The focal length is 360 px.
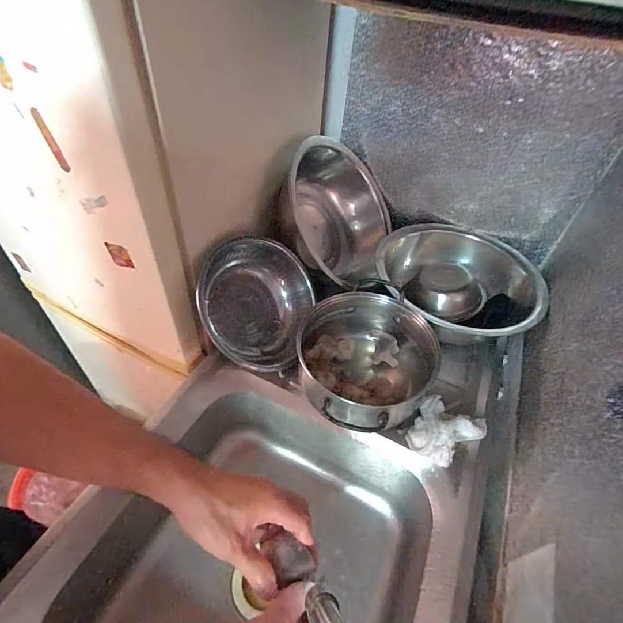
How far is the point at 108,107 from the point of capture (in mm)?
372

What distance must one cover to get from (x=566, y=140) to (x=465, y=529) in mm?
695

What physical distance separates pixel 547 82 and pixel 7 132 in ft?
2.80

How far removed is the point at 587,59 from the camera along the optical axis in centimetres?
58.4

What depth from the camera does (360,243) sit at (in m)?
0.82

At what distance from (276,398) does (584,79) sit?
30.00 inches

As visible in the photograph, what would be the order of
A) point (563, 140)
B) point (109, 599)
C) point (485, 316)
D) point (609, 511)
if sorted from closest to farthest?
1. point (609, 511)
2. point (109, 599)
3. point (563, 140)
4. point (485, 316)

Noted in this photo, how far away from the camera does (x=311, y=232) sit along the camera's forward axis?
0.83 meters

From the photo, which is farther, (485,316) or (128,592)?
(485,316)

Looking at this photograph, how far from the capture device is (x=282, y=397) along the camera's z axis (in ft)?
2.10

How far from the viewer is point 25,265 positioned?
769mm

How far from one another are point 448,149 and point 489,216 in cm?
17.8

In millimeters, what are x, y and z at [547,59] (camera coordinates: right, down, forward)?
(401, -427, 604)

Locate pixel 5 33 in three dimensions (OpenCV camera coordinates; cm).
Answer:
(-32.0, -29.0, 37.2)

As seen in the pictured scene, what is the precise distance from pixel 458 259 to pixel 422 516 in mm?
545

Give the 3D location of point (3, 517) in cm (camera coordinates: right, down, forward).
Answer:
(-45.3, 30.3, 52.5)

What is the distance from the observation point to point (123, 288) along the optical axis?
0.60m

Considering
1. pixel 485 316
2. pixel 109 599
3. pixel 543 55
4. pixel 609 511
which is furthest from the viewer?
pixel 485 316

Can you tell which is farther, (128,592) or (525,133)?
(525,133)

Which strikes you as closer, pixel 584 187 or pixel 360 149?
pixel 584 187

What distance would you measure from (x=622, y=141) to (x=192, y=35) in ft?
2.43

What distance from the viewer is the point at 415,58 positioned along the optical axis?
674 millimetres

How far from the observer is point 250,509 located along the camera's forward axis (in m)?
0.33
